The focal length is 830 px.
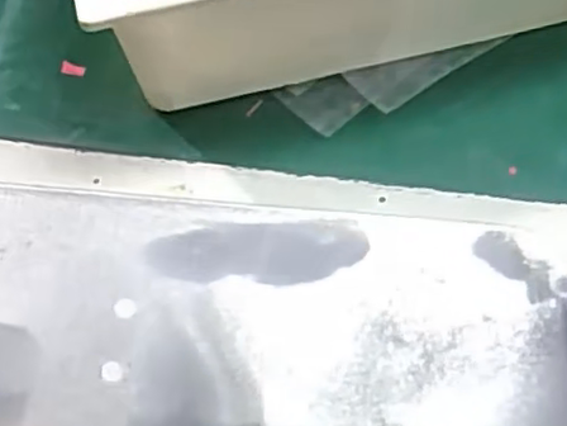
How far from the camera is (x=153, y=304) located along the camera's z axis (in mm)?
312

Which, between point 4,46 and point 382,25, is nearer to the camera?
point 382,25

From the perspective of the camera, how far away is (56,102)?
0.519m

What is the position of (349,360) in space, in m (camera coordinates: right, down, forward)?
(0.023, 0.052, 0.303)

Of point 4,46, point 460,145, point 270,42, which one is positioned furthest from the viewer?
point 4,46

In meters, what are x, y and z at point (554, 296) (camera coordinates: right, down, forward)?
(0.098, 0.029, 0.311)

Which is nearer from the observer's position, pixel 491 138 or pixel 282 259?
pixel 282 259

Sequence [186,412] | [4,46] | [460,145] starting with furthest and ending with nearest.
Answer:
[4,46]
[460,145]
[186,412]

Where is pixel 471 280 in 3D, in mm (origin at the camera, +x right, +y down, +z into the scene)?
(69, 24, 314)

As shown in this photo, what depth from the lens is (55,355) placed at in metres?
0.303

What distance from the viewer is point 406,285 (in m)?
0.313

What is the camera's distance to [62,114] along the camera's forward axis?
516 mm

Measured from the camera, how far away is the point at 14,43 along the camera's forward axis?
1.792ft

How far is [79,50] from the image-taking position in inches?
20.79

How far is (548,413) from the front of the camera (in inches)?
11.56

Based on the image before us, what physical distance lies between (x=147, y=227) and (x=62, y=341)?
5.3 cm

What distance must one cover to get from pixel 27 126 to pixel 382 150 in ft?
0.717

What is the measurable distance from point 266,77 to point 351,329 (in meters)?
0.218

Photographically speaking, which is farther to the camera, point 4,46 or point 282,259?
point 4,46

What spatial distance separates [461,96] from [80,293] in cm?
28.5

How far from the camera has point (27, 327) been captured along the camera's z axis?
1.010 feet

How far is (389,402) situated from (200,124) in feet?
0.841

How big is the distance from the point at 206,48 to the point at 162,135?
85mm
